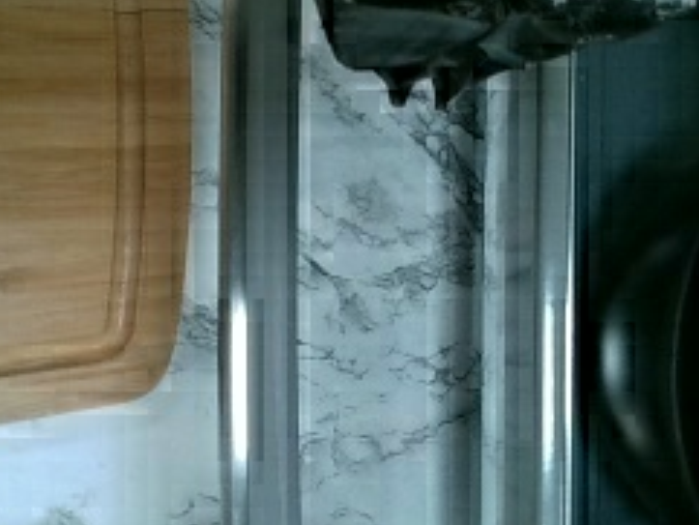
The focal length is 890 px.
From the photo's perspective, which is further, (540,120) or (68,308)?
(540,120)

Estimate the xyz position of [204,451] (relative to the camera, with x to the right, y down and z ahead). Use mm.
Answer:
(-51, 67, 316)

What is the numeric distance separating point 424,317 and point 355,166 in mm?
65

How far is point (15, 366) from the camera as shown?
0.874 ft

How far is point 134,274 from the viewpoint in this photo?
283 mm

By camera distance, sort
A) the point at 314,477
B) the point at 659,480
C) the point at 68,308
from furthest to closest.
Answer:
the point at 314,477
the point at 659,480
the point at 68,308

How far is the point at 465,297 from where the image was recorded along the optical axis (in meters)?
0.358

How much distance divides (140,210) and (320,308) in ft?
0.278

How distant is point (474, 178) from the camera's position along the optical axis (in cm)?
35.8

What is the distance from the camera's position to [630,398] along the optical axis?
0.999 feet

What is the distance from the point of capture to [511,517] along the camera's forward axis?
0.337 m

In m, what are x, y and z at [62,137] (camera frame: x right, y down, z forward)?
(-0.089, -0.039, 0.272)

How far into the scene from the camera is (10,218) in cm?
26.5

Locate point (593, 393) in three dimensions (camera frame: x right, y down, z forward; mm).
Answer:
(86, 46, 328)

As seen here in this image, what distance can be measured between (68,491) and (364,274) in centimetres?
13.3

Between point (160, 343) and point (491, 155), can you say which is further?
point (491, 155)

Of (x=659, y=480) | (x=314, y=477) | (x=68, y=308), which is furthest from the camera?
(x=314, y=477)

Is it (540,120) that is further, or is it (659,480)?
(540,120)

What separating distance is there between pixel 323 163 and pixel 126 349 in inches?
4.15

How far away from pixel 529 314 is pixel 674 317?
6.3 centimetres

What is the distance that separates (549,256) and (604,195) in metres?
0.033

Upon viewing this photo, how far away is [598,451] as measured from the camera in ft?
1.120

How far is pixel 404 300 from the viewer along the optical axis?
1.148ft
